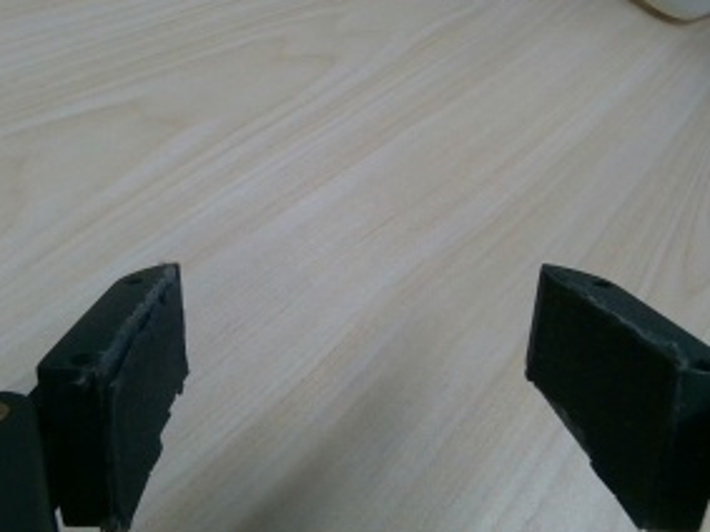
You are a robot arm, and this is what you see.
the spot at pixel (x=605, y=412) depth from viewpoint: 84 millimetres
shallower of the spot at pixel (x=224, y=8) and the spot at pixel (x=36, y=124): the spot at pixel (x=36, y=124)
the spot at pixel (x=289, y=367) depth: 149 millimetres
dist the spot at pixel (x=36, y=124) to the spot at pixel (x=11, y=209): 37 millimetres
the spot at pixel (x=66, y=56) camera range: 193 millimetres
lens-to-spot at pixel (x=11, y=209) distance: 152 millimetres
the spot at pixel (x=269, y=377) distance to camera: 146 millimetres
